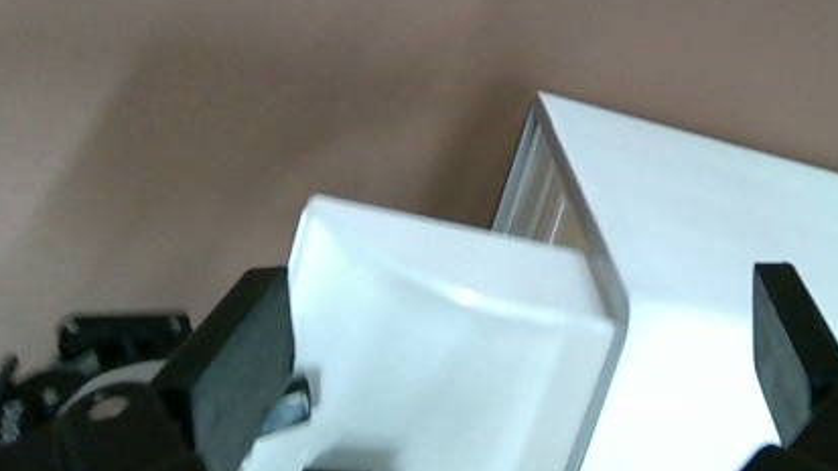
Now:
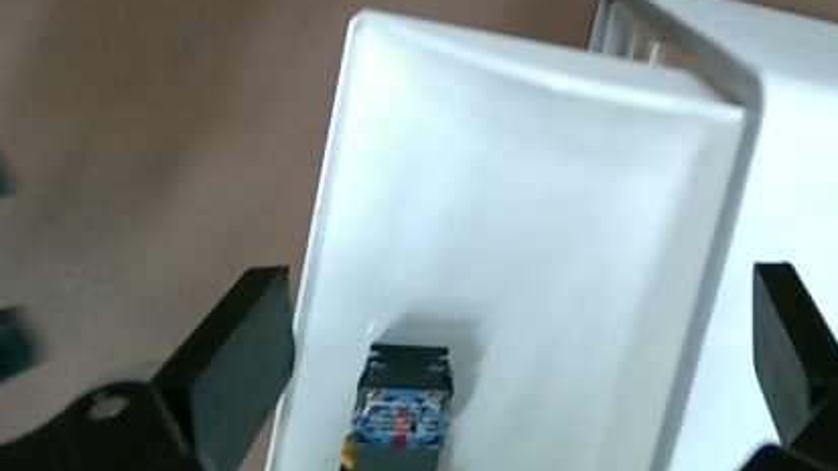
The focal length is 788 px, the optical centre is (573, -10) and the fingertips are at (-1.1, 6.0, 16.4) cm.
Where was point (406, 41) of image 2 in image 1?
[344, 238]
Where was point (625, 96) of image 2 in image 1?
[515, 311]
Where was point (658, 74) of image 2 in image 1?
[553, 259]
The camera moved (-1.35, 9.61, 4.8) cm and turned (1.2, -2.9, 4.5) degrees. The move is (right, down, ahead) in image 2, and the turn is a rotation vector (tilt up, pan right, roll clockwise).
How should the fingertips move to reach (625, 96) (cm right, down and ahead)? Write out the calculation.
In image 1: (515, 311)
Lens distortion: small
Without the rotation = (515, 311) rotated by (-1.2, 2.9, -4.5) degrees = (581, 332)
Disparity in y = 332 - 96 = 236 px
Pixels from centre = 332 - (-10) = 342 px
Depth = (focal length * move down - pixels from centre * move ahead) / disparity = (788 * 9.61 - 342 * 4.8) / 236 = (7572.68 - 1641.6) / 236 = 5931.08 / 236 = 25.1 cm
Right of the camera = (x - centre x) * depth / focal length = (625 - 573) * 25.1 / 788 = 1.7 cm
Down from the camera = (y - centre y) * depth / focal length = (96 - (-10)) * 25.1 / 788 = 3.4 cm
Offset = (right, down, depth) - fingertips = (1.7, 3.4, 25.1) - (-1.1, 6.0, 16.4) = (2.8, -2.6, 8.7) cm
Between the fingers? no
